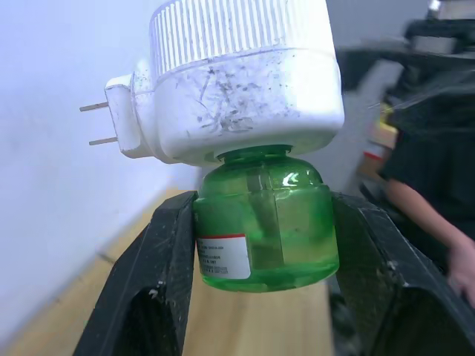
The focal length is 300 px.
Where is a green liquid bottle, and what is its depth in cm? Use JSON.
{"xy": [260, 222], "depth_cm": 7.7}
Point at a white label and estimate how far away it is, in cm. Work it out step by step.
Position in the image: (221, 257)
Edges: (222, 236), (225, 278)
Size in pixels = sqrt((225 - 222)^2 + (278 - 236)^2) = 42 px
True size ≈ 1.2 cm
Distance from the camera = focal length * true size / size in pixels = 300 * 1.2 / 42 = 8.6 cm
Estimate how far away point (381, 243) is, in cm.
6.5
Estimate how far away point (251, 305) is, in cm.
33.9
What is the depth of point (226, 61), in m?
0.068
